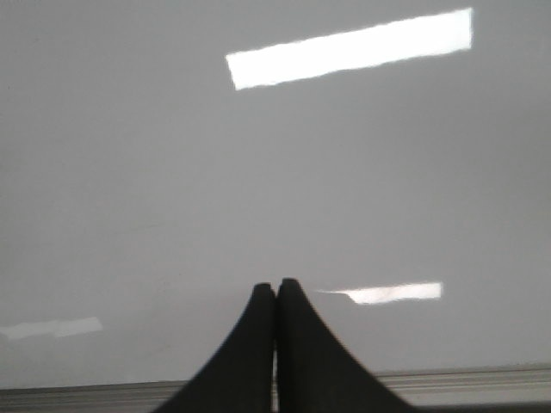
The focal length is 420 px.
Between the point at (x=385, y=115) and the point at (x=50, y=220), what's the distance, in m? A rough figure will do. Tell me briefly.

distance from the point at (x=385, y=115) to the point at (x=50, y=220) is roughly 0.22 meters

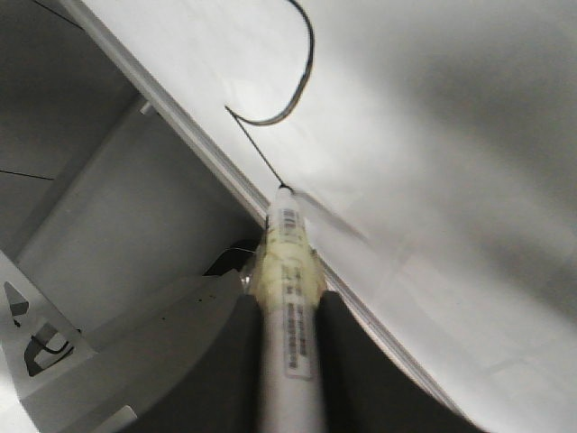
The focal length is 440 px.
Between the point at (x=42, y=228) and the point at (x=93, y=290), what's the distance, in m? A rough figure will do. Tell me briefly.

distance from the point at (x=42, y=228) to the point at (x=93, y=290) is roughly 0.28 meters

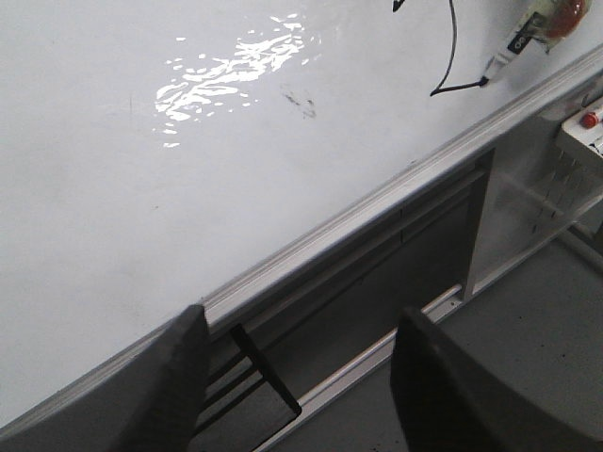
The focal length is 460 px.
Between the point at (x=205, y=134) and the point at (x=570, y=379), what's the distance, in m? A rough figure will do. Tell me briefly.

distance from the point at (x=205, y=134) to the point at (x=570, y=379) is roughly 1.09 meters

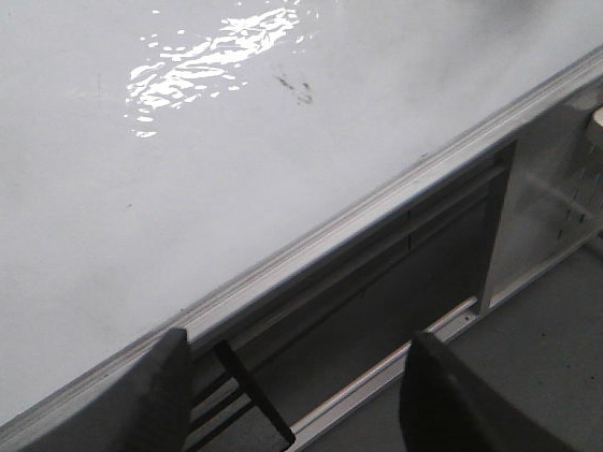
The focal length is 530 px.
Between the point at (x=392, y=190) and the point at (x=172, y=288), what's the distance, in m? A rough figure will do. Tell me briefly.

distance from the point at (x=392, y=190) to the point at (x=172, y=288) is roughly 0.15 meters

